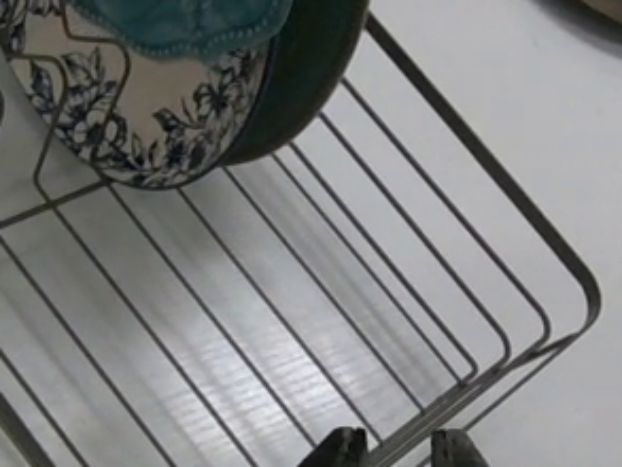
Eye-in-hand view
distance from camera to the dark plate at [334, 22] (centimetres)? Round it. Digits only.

36

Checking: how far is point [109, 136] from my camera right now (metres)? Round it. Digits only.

0.44

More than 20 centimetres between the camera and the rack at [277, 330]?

Yep.

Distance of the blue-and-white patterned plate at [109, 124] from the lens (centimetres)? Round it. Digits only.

44

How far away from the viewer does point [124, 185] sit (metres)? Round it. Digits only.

0.47

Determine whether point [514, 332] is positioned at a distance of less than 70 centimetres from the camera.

Yep.

